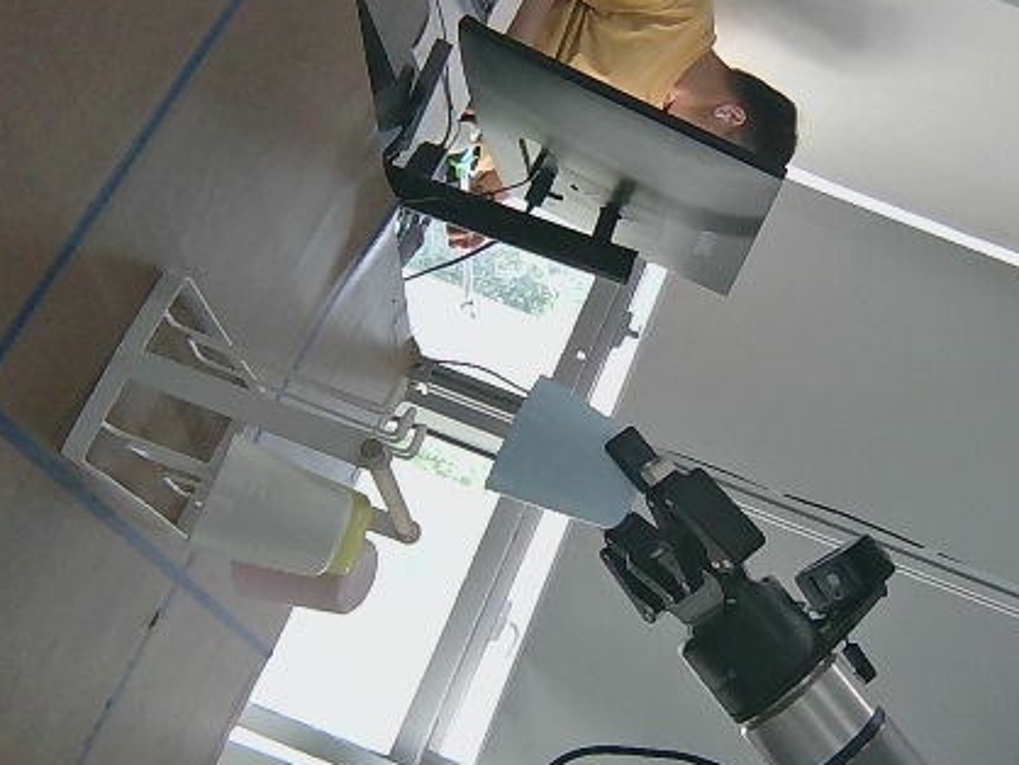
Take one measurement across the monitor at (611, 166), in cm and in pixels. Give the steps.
Physical span: about 31.3 cm
Opposite edges: (471, 100), (755, 235)
Span in pixels = sqrt((755 - 471)^2 + (235 - 100)^2) = 314 px
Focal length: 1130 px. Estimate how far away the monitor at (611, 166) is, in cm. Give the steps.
Distance from the camera = focal length * physical span / span in pixels = 1130 * 31.3 / 314 = 112.6 cm
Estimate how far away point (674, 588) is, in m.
0.666
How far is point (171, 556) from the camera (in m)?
0.897
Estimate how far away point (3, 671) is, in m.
0.701
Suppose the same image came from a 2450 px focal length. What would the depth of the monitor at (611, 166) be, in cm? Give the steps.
Distance from the camera = focal length * physical span / span in pixels = 2450 * 31.3 / 314 = 244.2 cm
